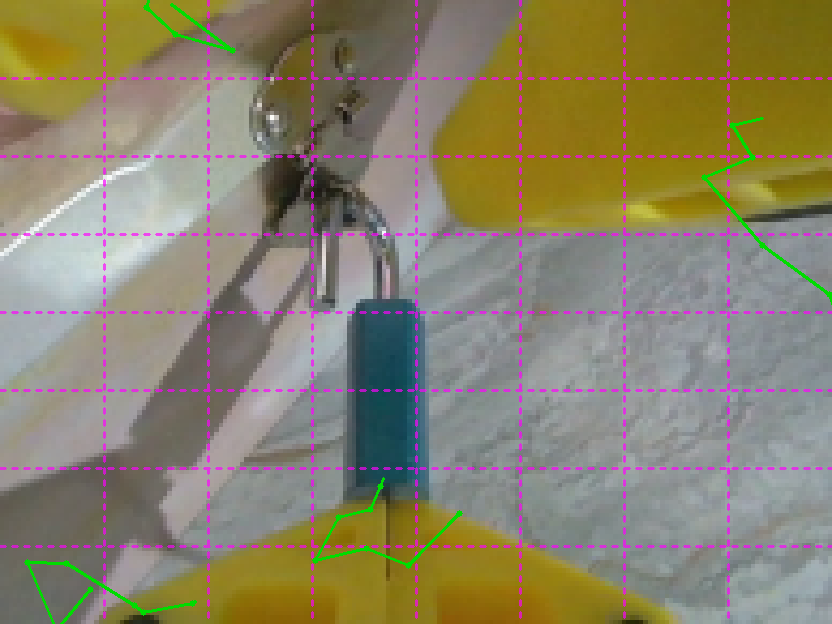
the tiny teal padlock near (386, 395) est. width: 1.1 cm
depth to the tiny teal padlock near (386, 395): 9.6 cm
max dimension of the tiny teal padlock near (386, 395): 2.8 cm
